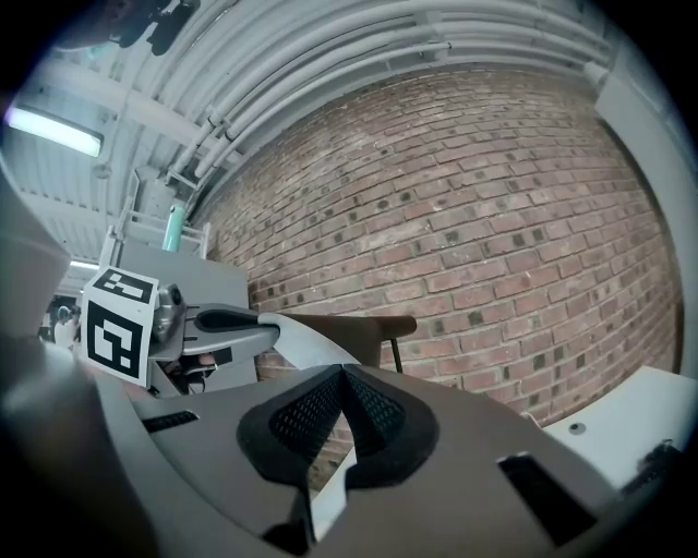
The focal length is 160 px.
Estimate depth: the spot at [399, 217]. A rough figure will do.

Approx. 488 mm

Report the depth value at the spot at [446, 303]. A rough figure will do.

Approx. 407 mm

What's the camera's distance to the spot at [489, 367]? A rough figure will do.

Approx. 333 mm

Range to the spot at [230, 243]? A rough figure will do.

Approx. 867 mm

